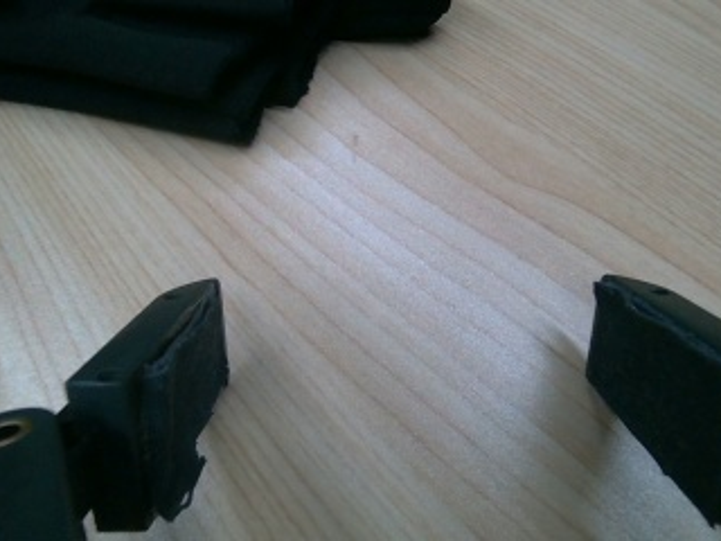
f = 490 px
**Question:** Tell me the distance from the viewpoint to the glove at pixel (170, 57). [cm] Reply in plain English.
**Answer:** In camera coordinates, the glove at pixel (170, 57) has a depth of 12.3 cm.

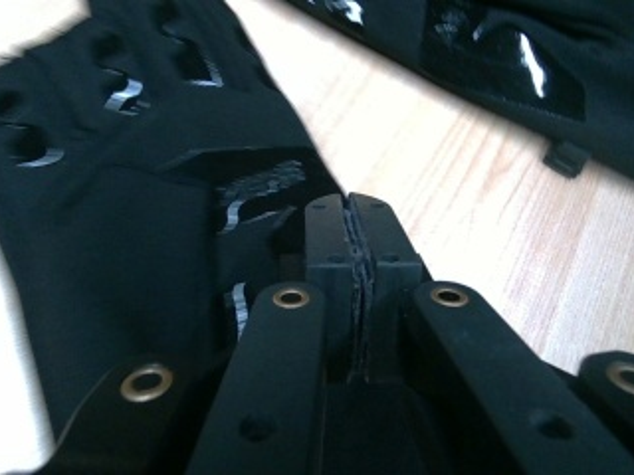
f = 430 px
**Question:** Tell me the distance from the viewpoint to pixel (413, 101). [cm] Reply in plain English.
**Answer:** In camera coordinates, pixel (413, 101) has a depth of 16.5 cm.

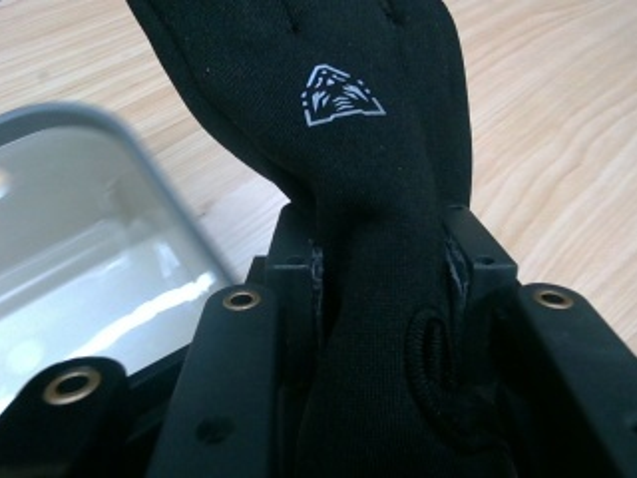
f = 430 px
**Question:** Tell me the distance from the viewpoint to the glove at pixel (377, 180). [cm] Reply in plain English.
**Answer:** In camera coordinates, the glove at pixel (377, 180) has a depth of 9.0 cm.

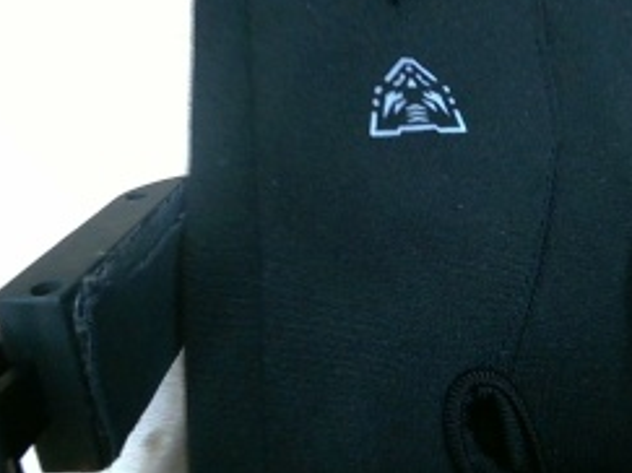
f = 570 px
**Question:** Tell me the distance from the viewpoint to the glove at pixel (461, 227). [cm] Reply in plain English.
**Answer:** In camera coordinates, the glove at pixel (461, 227) has a depth of 9.2 cm.

